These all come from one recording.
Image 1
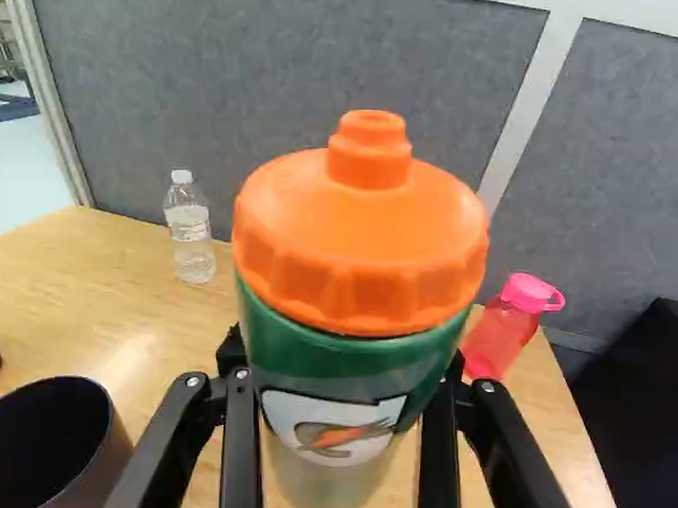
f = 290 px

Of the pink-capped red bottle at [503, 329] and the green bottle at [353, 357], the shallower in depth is the green bottle.
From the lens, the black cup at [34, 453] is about 218 millimeters away.
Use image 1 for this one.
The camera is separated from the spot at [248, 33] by 447 millimeters.
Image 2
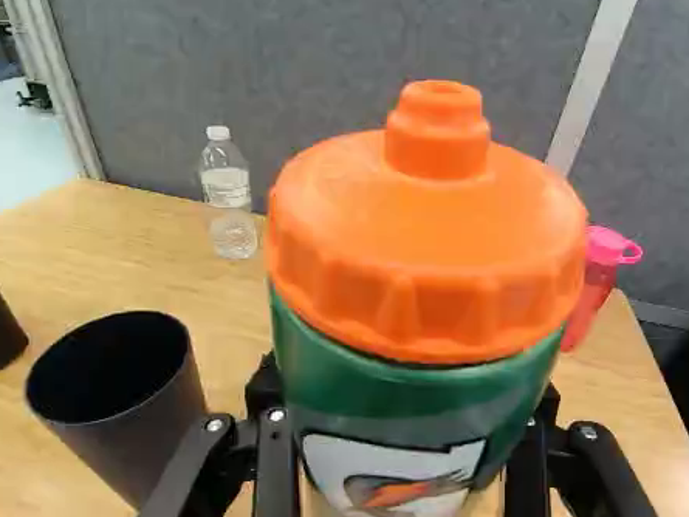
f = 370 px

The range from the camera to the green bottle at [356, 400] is 66 millimeters.
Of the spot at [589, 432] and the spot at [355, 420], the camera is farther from the spot at [589, 432].
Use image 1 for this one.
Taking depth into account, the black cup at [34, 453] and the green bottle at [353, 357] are 317 millimeters apart.
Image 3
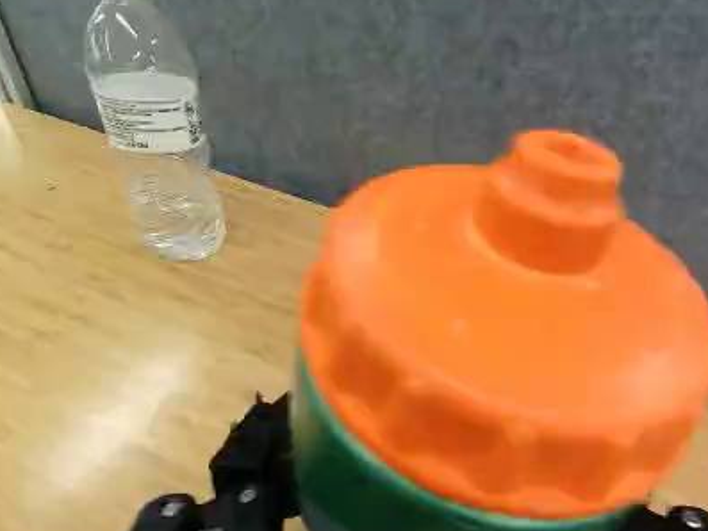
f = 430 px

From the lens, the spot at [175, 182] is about 351 millimeters away.
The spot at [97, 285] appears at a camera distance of 368 millimeters.
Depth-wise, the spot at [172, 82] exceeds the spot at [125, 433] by 55 millimeters.
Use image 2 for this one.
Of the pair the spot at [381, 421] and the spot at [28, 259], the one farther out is the spot at [28, 259].
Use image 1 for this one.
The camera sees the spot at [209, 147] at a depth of 563 millimeters.
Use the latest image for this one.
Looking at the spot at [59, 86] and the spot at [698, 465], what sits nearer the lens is the spot at [698, 465].
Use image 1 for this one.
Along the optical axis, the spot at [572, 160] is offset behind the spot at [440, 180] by 364 millimeters.
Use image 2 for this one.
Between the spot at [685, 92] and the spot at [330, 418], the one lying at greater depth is the spot at [685, 92].
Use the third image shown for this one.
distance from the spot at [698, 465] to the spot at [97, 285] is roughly 451 millimeters
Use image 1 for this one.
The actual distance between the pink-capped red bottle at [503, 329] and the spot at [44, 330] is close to 645 millimeters.
